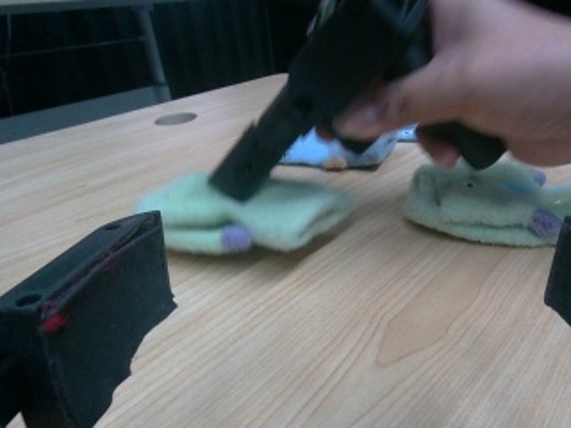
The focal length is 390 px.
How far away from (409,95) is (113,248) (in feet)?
0.474

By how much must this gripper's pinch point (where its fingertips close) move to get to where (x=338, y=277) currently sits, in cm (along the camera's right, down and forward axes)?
(0.7, 2.5, 8.7)

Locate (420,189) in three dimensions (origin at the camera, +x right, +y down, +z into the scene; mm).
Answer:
(85, -15, 238)

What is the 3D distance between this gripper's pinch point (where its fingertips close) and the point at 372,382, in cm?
6.7

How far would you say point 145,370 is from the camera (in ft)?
0.537

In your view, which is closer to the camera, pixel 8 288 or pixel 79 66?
pixel 8 288

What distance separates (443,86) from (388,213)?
0.328 feet

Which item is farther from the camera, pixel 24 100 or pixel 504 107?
pixel 24 100

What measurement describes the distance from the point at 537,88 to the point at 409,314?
0.362 feet

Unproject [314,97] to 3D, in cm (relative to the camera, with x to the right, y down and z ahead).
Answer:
(1.2, -4.8, 15.8)

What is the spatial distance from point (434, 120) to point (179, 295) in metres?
0.152

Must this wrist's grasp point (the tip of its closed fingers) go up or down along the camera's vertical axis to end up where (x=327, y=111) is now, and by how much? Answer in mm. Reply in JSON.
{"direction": "up", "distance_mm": 50}

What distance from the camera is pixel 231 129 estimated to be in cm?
42.5

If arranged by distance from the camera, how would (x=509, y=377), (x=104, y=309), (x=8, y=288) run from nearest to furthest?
(x=104, y=309), (x=509, y=377), (x=8, y=288)

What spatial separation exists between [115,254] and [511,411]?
0.137 metres

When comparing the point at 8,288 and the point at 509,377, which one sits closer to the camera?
the point at 509,377

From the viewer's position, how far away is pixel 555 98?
14.8 centimetres

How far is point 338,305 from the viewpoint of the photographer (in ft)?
0.597

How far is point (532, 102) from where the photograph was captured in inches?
5.96

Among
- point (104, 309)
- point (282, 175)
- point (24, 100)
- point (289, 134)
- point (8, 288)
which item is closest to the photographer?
point (104, 309)

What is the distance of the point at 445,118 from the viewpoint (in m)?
0.176

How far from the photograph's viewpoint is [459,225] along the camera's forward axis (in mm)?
213

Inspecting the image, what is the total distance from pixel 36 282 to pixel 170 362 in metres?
0.111

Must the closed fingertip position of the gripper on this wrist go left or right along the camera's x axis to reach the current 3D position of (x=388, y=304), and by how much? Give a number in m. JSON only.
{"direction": "right", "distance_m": 0.028}

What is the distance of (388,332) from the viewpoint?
6.48 inches

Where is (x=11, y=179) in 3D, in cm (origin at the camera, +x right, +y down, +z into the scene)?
(-23.8, -3.0, 36.0)

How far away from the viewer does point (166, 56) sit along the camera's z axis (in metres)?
1.607
